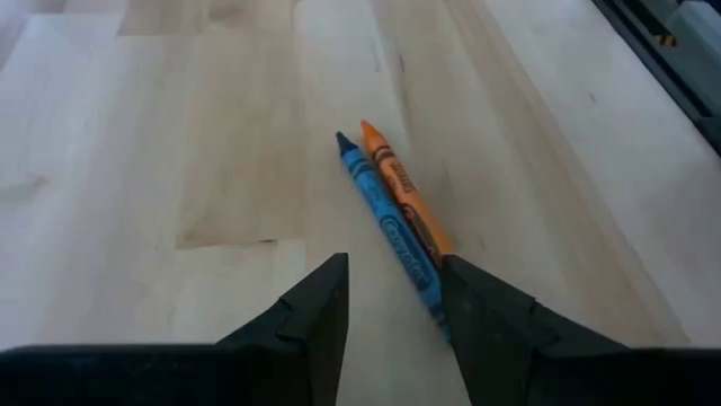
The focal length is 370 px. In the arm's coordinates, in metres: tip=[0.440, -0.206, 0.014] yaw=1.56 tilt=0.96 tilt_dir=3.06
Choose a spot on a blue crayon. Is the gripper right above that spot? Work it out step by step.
Blue crayon: at (385, 218)
Where the gripper would land: (390, 288)
Gap right in the image ~ -0.001 m
Gap up in the image ~ 0.023 m
Image right, in the arm's axes = (cos(yaw), sin(yaw)) = (cos(1.56), sin(1.56)) = (0.011, 1.000)
Image up, in the arm's axes = (-sin(yaw), cos(yaw)) = (-1.000, 0.011)
Move = gap right * image right + gap up * image up = -0.001 * (0.011, 1.000) + 0.023 * (-1.000, 0.011) = (-0.023, -0.001) m
New position = tip + move = (0.440, -0.206) + (-0.023, -0.001) = (0.417, -0.207) m
Distance to move = sqrt((-0.023)**2 + (-0.001)**2) = 0.023 m
Lined up (within 0.02 m)? 0.023 >= 0.02, so no
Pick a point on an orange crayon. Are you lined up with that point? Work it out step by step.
Orange crayon: at (404, 195)
Where the gripper would land: (390, 288)
Gap right in the image ~ 0.006 m
Gap up in the image ~ 0.032 m
Image right, in the arm's axes = (cos(yaw), sin(yaw)) = (cos(1.56), sin(1.56)) = (0.011, 1.000)
Image up, in the arm's axes = (-sin(yaw), cos(yaw)) = (-1.000, 0.011)
Move = gap right * image right + gap up * image up = 0.006 * (0.011, 1.000) + 0.032 * (-1.000, 0.011) = (-0.032, 0.006) m
New position = tip + move = (0.440, -0.206) + (-0.032, 0.006) = (0.408, -0.200) m
Distance to move = sqrt((-0.032)**2 + 0.006**2) = 0.033 m
Lined up (within 0.02 m)? 0.033 >= 0.02, so no
